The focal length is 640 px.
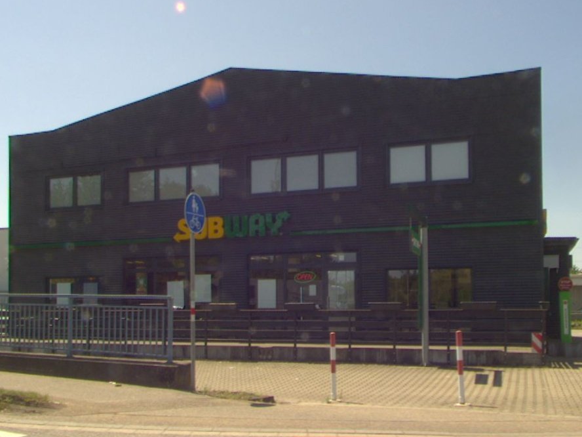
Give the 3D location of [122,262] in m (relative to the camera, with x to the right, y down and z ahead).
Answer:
(-5.66, 1.40, 21.46)

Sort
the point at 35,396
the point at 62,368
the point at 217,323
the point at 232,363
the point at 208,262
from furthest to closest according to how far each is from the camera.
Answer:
the point at 208,262 > the point at 217,323 > the point at 232,363 > the point at 62,368 > the point at 35,396

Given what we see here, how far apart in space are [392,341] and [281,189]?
5728 millimetres

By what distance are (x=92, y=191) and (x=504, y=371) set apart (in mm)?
14915

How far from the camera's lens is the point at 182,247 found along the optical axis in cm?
2076

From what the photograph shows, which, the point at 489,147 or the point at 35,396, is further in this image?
the point at 489,147

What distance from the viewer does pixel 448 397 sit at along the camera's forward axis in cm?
998

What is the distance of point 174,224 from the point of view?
68.7 ft

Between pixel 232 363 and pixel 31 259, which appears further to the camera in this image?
pixel 31 259

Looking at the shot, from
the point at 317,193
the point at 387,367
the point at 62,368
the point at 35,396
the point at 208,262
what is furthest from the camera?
the point at 208,262

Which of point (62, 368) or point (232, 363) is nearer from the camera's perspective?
point (62, 368)

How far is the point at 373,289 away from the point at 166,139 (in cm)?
835

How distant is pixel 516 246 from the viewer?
17158 millimetres

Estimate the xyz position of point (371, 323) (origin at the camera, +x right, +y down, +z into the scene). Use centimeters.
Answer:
(194, 243, 1539)

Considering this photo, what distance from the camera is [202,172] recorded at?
68.6 feet

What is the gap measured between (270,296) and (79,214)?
7.56 m

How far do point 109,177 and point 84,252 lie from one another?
2648 mm

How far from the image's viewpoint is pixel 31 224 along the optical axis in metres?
23.0

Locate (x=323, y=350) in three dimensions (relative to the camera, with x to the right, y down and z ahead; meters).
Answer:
(0.81, 3.11, 15.68)

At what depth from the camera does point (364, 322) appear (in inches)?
723

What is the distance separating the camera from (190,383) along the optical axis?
988 cm

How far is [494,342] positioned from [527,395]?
7.44 meters

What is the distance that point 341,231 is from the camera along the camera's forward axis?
18891mm
